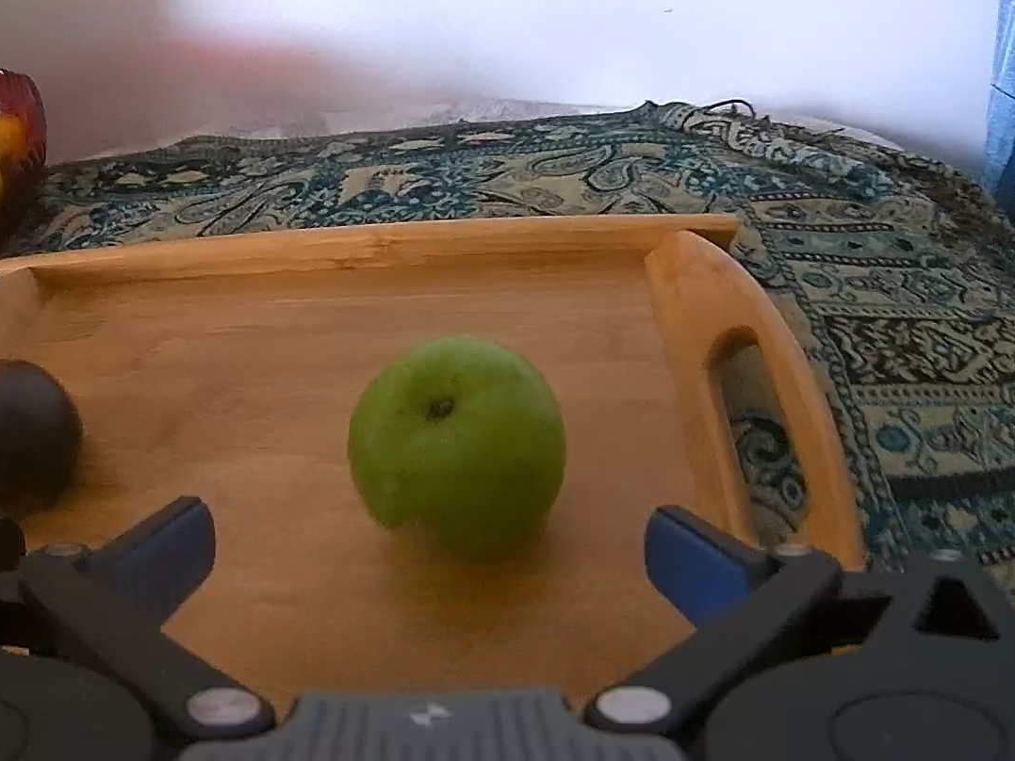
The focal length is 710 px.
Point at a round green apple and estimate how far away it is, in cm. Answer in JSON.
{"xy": [458, 431], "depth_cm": 16.7}
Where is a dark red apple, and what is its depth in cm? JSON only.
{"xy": [3, 435], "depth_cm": 20.2}
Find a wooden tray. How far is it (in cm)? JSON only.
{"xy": [217, 367], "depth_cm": 27.6}
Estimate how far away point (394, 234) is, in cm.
30.8
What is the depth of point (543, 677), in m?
0.17
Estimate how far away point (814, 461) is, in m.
0.17
